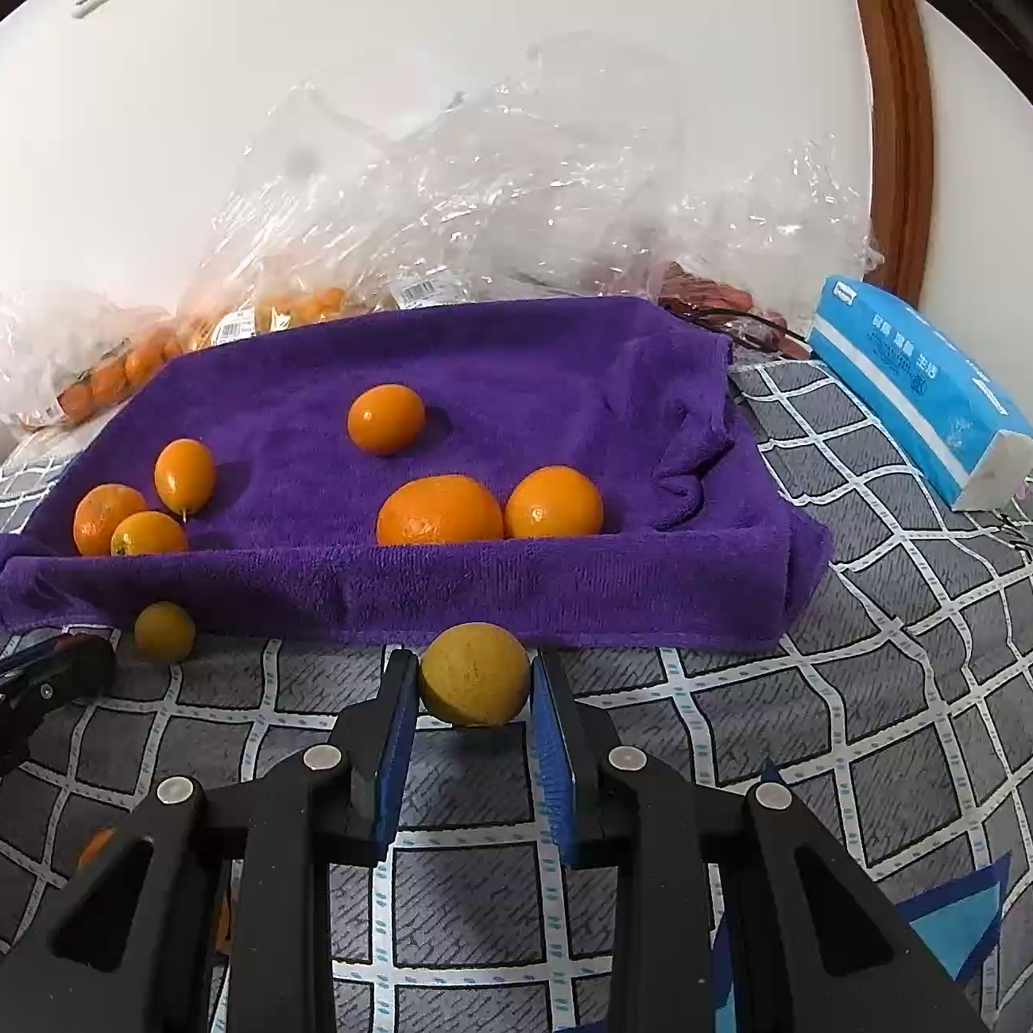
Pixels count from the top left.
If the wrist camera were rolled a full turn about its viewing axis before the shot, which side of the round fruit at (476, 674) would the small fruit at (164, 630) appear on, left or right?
left
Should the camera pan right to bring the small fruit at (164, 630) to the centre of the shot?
no
